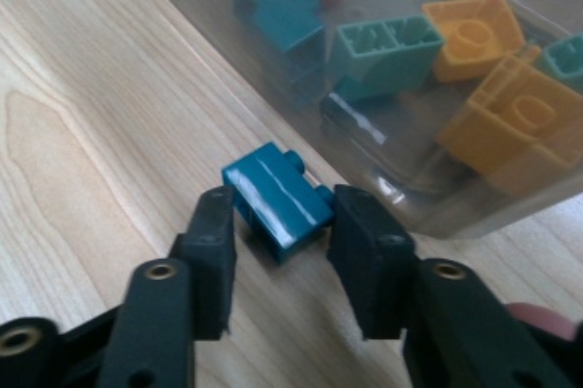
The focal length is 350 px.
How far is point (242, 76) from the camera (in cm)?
14.4
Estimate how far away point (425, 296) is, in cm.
6.4
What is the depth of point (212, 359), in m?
0.097
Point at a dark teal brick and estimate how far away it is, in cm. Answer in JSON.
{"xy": [272, 194], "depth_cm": 9.2}
